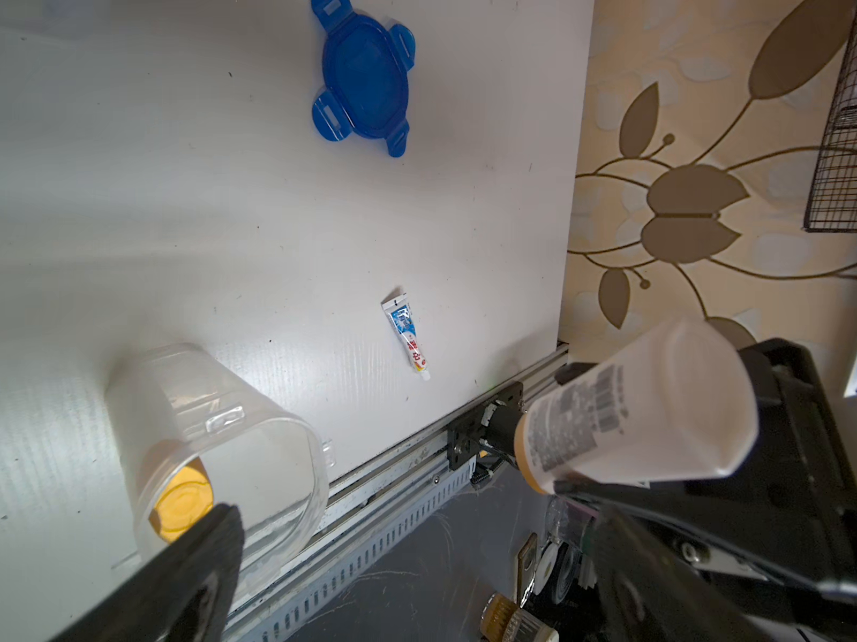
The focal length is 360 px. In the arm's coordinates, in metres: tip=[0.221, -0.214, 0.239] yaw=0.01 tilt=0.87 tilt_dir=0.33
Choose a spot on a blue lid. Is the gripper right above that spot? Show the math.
Blue lid: at (367, 54)
Spot straight below the gripper: (172, 351)
Error right in the picture ~ 0.162 m
Error up in the picture ~ 0.205 m
Picture right, in the arm's axes = (cos(yaw), sin(yaw)) = (cos(0.01), sin(0.01)) = (1.000, 0.010)
Picture up, in the arm's axes = (-sin(yaw), cos(yaw)) = (-0.010, 1.000)
Move = error right * picture right + error up * picture up = 0.162 * (1.000, 0.010) + 0.205 * (-0.010, 1.000) = (0.160, 0.207) m
Target = tip + move = (0.221, -0.214) + (0.160, 0.207) = (0.381, -0.007) m
Distance to move = sqrt(0.160**2 + 0.207**2) = 0.262 m
Lined up (within 0.02 m)? 0.262 >= 0.02, so no
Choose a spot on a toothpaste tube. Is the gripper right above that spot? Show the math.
Toothpaste tube: at (399, 313)
Spot straight below the gripper: (172, 351)
Error right in the picture ~ 0.205 m
Error up in the picture ~ -0.008 m, ignoring height (the point only appears above the landing spot because of the viewpoint)
Picture right, in the arm's axes = (cos(yaw), sin(yaw)) = (cos(0.01), sin(0.01)) = (1.000, 0.010)
Picture up, in the arm's axes = (-sin(yaw), cos(yaw)) = (-0.010, 1.000)
Move = error right * picture right + error up * picture up = 0.205 * (1.000, 0.010) + (-0.008) * (-0.010, 1.000) = (0.205, -0.006) m
Target = tip + move = (0.221, -0.214) + (0.205, -0.006) = (0.426, -0.220) m
Distance to move = sqrt(0.205**2 + (-0.006)**2) = 0.205 m
Lined up (within 0.02 m)? 0.205 >= 0.02, so no
